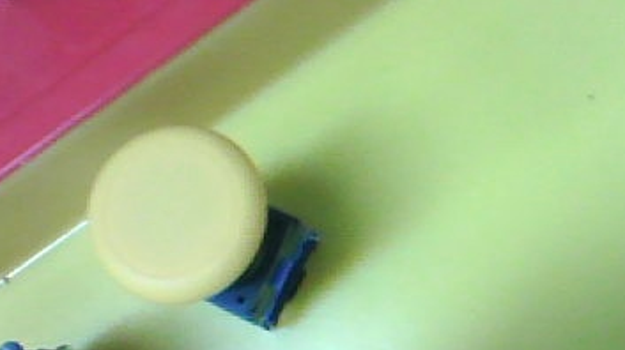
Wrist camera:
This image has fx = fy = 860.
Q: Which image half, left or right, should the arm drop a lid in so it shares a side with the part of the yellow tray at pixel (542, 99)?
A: right
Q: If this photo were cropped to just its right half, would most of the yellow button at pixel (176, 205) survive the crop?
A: no
